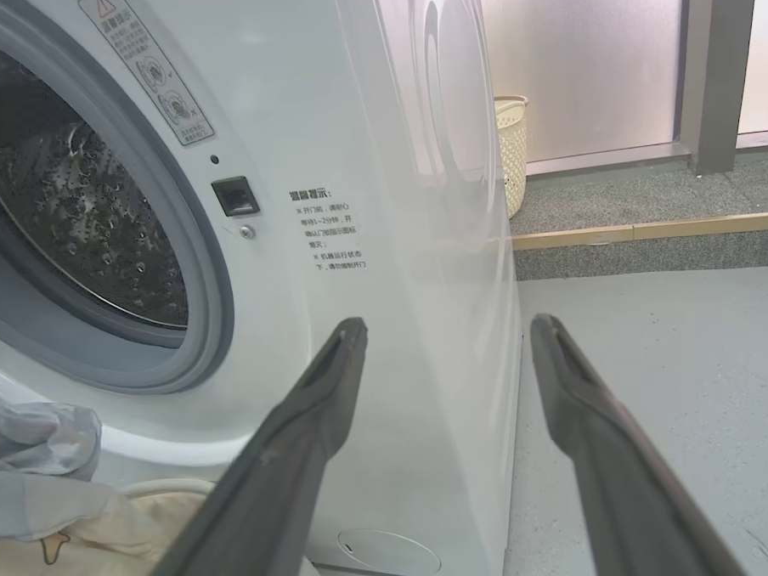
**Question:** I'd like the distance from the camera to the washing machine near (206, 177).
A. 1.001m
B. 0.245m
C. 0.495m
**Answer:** B

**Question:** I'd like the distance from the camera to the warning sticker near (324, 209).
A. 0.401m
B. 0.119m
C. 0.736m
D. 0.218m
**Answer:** D

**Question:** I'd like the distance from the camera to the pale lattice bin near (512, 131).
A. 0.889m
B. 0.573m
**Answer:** A

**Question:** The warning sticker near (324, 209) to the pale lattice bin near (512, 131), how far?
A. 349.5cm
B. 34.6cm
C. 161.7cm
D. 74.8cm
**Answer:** D

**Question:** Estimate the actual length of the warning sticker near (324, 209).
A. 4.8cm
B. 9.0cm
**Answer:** A

